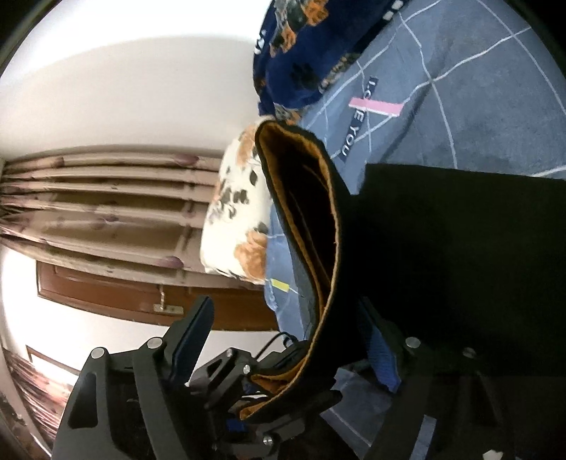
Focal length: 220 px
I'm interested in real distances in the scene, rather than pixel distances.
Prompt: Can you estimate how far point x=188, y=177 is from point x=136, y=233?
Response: 0.422 metres

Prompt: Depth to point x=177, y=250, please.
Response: 1.027 metres

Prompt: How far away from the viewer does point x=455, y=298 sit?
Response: 0.122 metres

